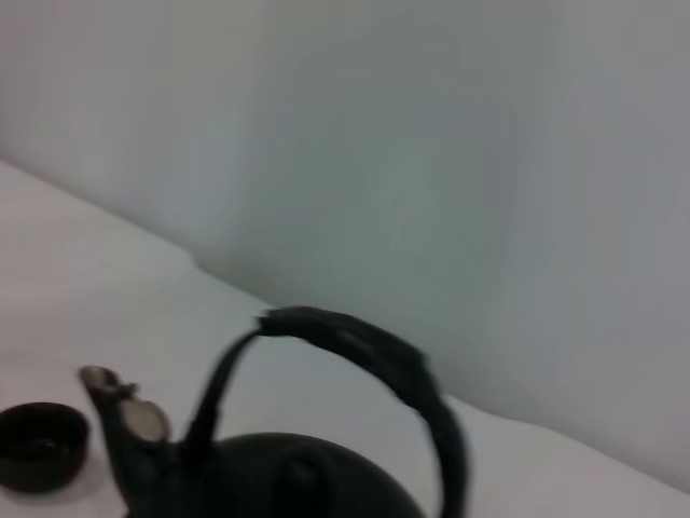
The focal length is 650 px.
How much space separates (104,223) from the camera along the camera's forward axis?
0.73 meters

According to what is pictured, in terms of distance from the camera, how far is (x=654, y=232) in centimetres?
43.9

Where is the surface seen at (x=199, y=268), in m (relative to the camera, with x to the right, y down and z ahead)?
(-0.164, 0.008, 0.702)

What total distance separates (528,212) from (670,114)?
4.52 inches

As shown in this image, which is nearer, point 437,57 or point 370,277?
point 437,57

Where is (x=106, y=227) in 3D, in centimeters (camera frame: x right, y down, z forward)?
(-27.0, -3.7, 71.9)

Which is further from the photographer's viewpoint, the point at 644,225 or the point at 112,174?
the point at 112,174

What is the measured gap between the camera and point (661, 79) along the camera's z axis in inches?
16.40

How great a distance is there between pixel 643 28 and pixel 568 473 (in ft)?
0.97

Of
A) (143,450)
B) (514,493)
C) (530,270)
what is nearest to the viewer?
(143,450)

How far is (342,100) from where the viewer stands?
56.6 cm

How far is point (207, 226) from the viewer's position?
0.69 metres

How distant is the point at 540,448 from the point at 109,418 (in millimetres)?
308

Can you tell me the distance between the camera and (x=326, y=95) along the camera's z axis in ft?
1.89

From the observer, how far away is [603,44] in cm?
43.8

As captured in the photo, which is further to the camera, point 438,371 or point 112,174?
point 112,174

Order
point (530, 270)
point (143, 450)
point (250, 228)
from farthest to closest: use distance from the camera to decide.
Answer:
1. point (250, 228)
2. point (530, 270)
3. point (143, 450)

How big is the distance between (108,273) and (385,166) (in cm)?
27.5

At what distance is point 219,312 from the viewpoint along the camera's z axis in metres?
0.57

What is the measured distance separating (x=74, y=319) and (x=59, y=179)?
1.221 feet

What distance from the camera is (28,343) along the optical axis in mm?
471

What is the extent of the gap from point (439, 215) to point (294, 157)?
157 mm

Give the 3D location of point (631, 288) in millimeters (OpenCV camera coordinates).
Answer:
(194, 19, 457)
